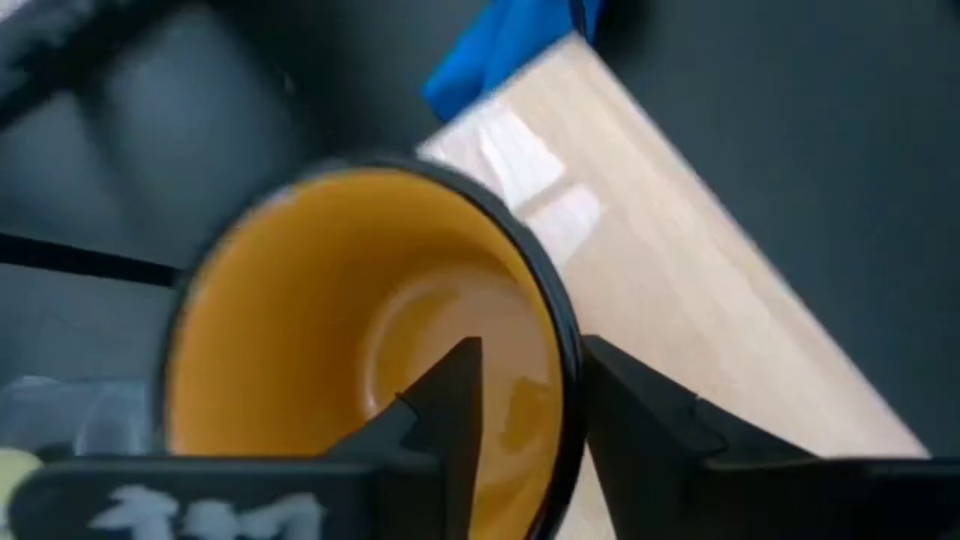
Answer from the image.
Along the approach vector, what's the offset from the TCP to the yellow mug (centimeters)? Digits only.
3.7
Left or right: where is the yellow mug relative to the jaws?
left
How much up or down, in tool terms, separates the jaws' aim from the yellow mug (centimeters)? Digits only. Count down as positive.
-0.9
